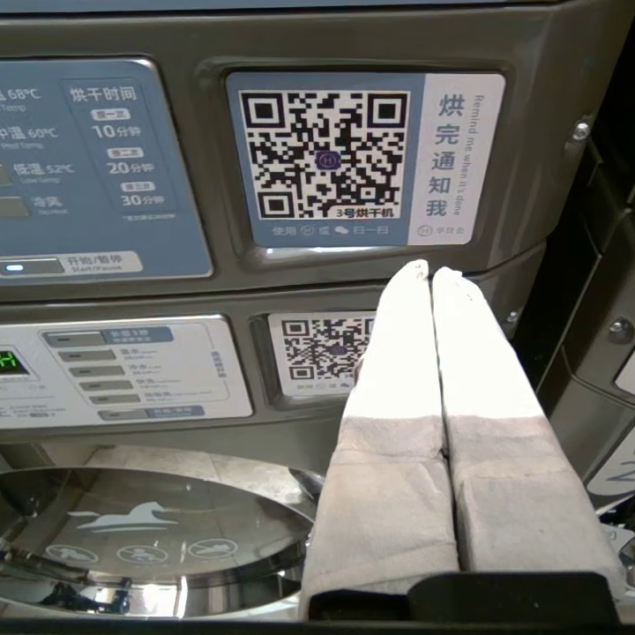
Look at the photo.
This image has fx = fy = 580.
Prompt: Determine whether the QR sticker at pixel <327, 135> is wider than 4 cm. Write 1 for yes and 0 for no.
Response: 1

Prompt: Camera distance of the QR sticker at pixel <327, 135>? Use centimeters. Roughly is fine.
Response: That's 22 cm.

